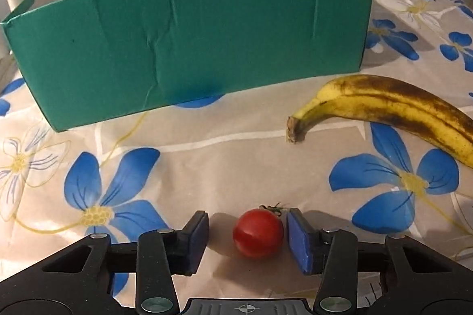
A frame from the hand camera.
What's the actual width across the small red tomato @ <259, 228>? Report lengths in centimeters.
2.5 centimeters
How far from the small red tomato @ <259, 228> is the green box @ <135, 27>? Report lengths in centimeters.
14.9 centimeters
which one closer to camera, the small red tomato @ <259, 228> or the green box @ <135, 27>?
the small red tomato
